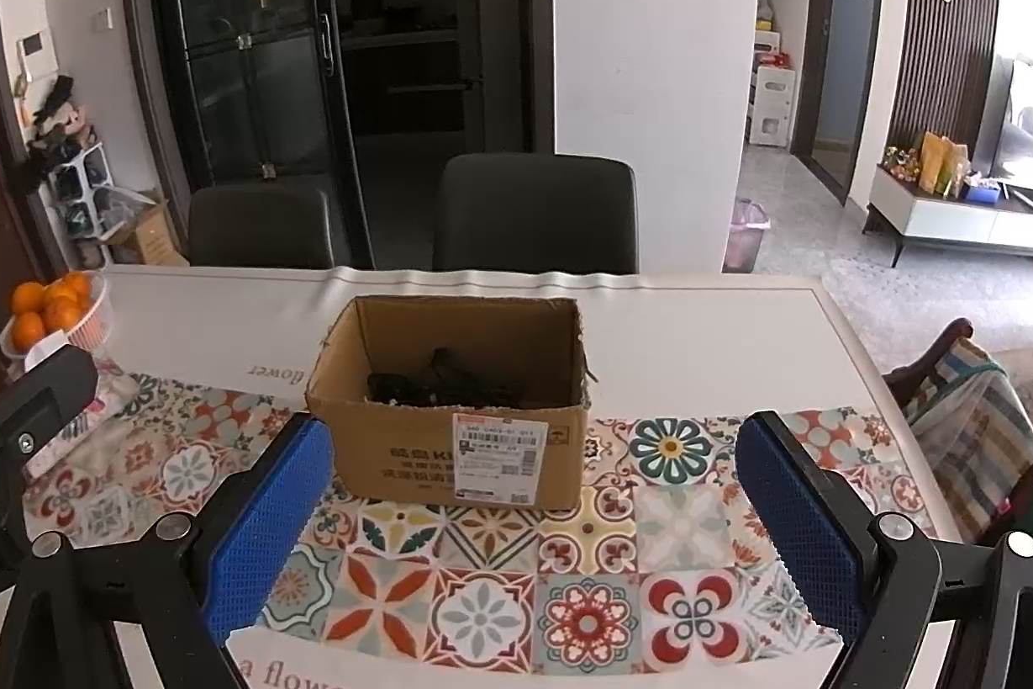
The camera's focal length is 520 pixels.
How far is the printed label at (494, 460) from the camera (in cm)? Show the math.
Physical span: about 7.4 cm
Endpoints: (454, 457), (540, 465)
Span in pixels = sqrt((540 - 454)^2 + (465 - 457)^2) = 86 px
Depth = focal length * physical span / span in pixels = 520 * 7.4 / 86 = 44.7 cm
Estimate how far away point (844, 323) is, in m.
0.692
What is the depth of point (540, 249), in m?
0.974
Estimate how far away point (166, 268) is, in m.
0.868
